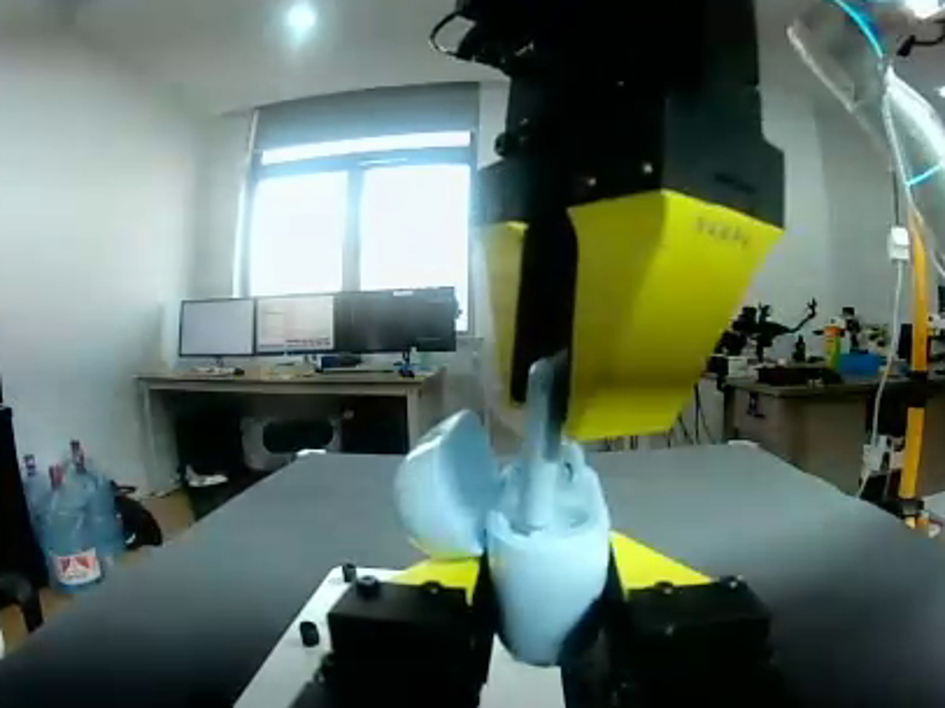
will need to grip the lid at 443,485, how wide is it around 0.8 in
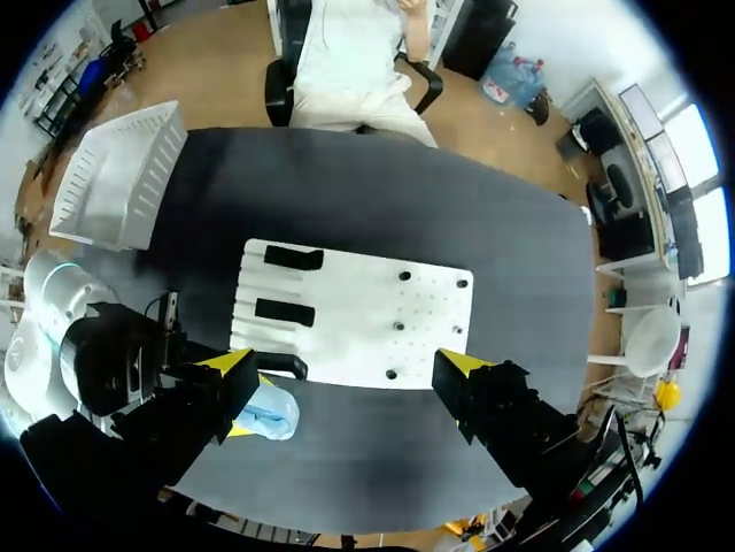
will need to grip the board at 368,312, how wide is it around 6.2 in
